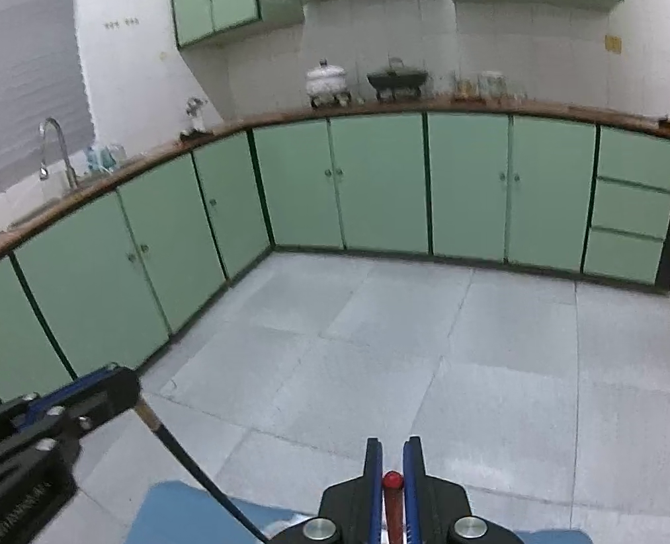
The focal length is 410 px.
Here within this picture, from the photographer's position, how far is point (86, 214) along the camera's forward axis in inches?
50.83

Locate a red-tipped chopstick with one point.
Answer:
(393,507)

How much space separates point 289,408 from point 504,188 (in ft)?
4.13

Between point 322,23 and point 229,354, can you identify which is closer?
point 229,354

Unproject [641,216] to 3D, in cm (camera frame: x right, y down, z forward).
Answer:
(128.0, -30.3, 136.6)

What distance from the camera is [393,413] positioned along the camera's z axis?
46.35 inches

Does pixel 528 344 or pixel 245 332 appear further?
pixel 245 332

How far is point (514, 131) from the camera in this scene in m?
1.50

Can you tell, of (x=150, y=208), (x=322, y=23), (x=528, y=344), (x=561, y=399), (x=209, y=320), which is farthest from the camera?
(x=322, y=23)

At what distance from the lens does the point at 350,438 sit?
1.12 m

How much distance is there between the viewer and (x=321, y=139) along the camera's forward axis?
1927 millimetres

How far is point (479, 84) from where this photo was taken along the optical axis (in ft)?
5.21

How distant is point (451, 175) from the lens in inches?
67.99

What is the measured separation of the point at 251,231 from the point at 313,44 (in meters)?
1.21

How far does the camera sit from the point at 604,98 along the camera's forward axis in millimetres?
1632

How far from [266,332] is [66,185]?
124.7cm

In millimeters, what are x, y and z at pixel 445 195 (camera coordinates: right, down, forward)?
(490, -360, 1786)

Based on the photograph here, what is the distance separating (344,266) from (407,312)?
0.55 metres
